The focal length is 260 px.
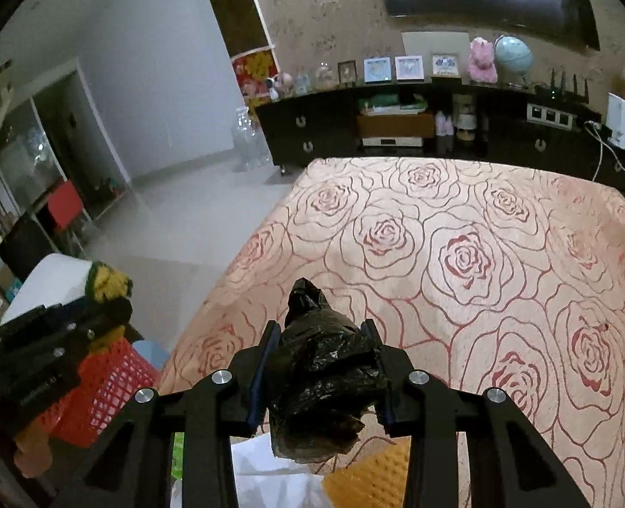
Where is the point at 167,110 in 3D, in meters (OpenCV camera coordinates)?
(-1.358, -1.345, 1.939)

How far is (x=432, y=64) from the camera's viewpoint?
821 mm

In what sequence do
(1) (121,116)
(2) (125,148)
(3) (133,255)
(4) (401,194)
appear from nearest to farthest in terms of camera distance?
(4) (401,194) → (3) (133,255) → (1) (121,116) → (2) (125,148)

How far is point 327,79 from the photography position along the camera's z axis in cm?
106.5

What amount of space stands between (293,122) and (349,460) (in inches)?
51.94

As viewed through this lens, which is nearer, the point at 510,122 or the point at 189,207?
the point at 510,122

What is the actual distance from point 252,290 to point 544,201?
0.409 meters

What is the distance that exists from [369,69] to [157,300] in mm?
1362

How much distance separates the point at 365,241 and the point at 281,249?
0.335ft

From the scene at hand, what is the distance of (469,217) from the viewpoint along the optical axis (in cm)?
27.8

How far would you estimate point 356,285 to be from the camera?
0.250 m

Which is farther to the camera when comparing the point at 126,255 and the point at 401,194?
the point at 126,255

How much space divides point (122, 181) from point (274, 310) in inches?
153.28

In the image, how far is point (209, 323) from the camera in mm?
260

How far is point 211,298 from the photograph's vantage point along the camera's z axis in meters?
0.287

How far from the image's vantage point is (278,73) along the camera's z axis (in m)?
1.399

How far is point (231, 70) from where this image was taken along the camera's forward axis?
1.496 meters

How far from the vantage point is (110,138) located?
8.078ft

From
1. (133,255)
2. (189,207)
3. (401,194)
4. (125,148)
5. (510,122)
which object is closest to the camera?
(401,194)

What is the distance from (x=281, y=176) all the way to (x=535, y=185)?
1.333 meters

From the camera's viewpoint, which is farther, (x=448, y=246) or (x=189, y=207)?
(x=189, y=207)

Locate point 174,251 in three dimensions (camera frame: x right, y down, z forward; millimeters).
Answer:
(-702, -17, 1223)

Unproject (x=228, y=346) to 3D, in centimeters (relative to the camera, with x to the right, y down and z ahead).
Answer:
(-8.0, 8.7, 23.2)
